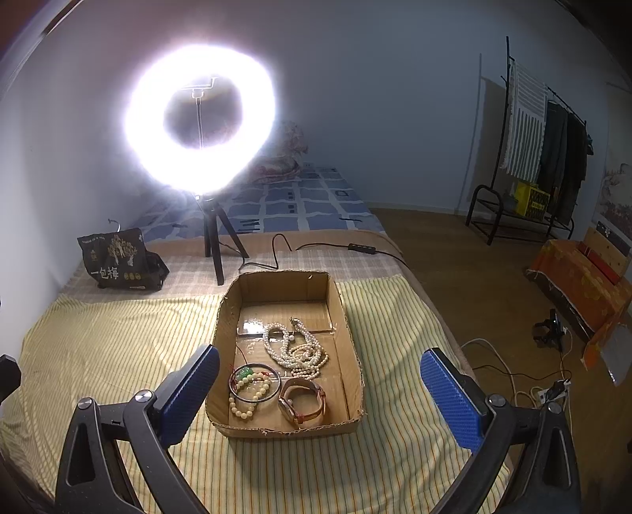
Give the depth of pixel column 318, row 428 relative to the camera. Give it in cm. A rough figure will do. 21 cm
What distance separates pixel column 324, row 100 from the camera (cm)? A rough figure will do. 133 cm
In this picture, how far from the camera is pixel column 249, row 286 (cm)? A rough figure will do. 41 cm
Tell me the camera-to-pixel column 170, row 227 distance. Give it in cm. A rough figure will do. 73 cm
